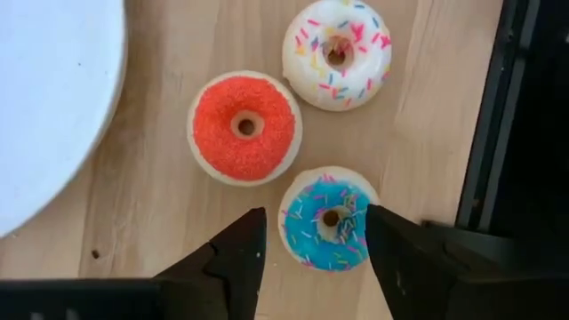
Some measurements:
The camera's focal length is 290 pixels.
If the image centre were the origin and the x-axis pointed right, would the white plate at (62, 35)'s x value be positive or negative?
negative
Which side of the white plate at (62, 35) would you tap to send it toward the middle of the picture, left or right?
left
